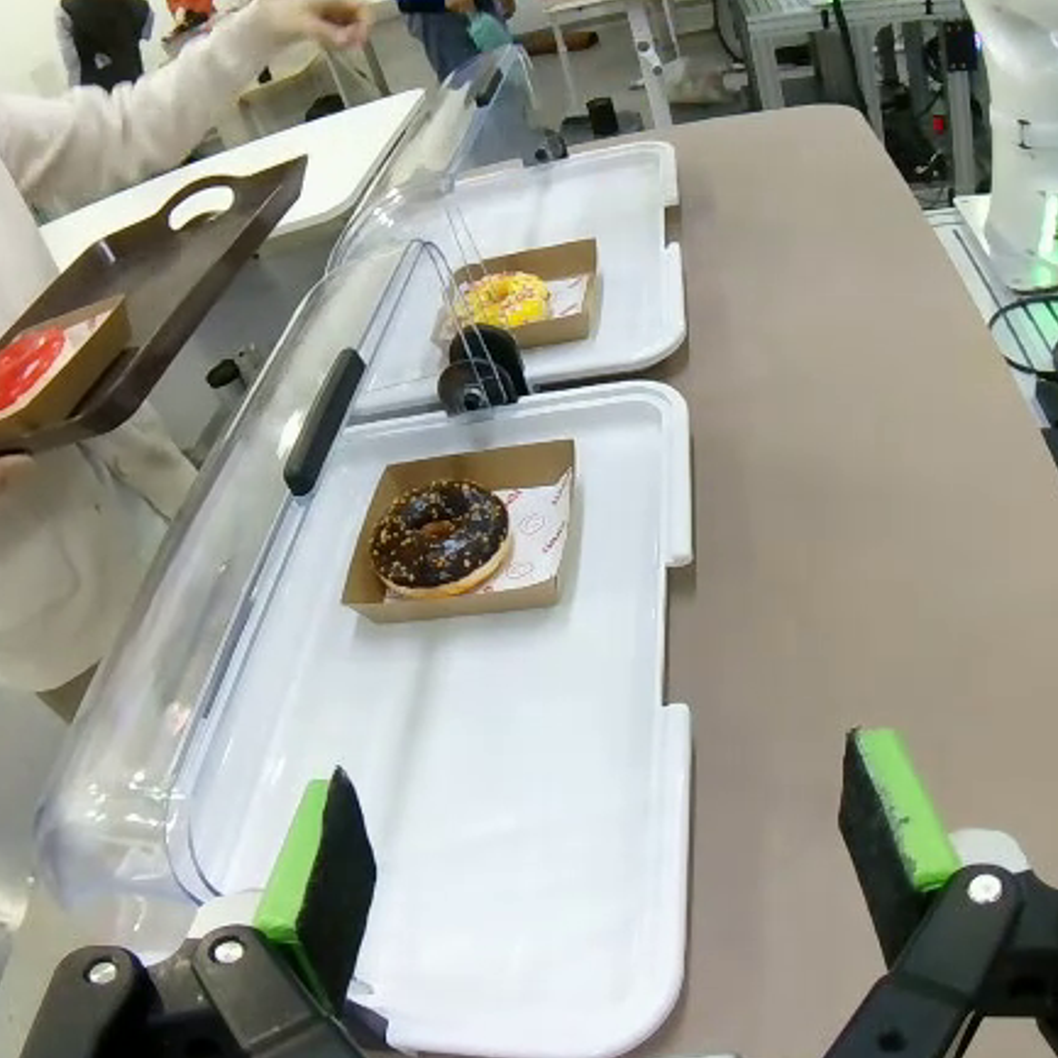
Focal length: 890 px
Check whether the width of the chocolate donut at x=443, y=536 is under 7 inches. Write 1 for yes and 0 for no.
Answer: 1
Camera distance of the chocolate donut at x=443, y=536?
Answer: Approximately 56.3 centimeters.
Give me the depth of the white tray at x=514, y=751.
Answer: Roughly 46.3 centimeters.
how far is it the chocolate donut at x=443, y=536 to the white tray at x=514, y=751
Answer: I'd say 15.7 centimeters.
